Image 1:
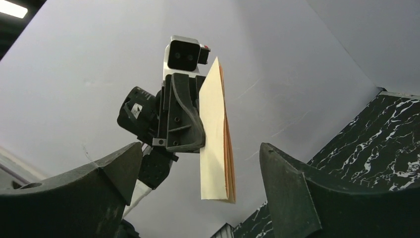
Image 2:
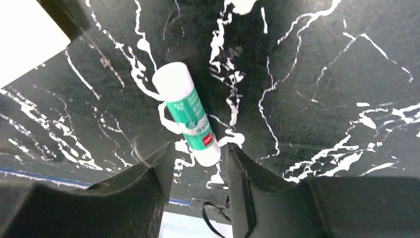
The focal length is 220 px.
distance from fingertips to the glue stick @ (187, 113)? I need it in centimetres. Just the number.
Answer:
3.3
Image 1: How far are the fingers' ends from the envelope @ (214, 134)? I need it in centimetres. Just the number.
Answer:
3.5
